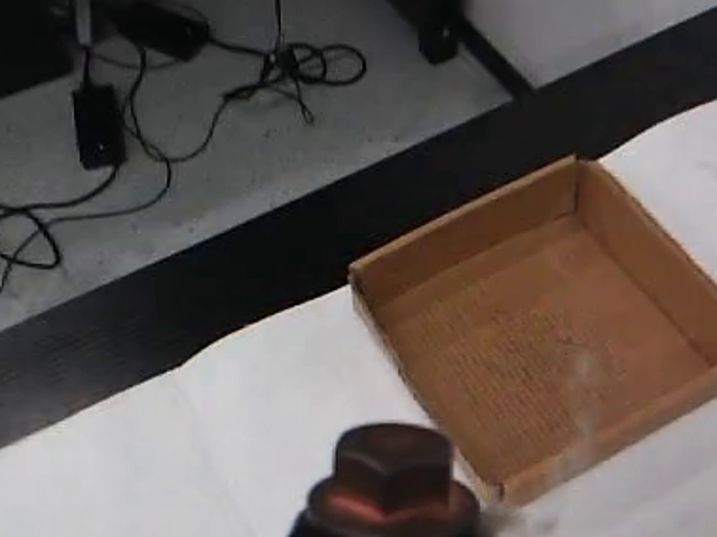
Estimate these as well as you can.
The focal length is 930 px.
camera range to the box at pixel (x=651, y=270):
52.0cm
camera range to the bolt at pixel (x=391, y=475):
10.3cm
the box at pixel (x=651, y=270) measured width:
16.2cm
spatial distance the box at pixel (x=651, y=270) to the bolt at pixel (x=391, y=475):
44.6cm
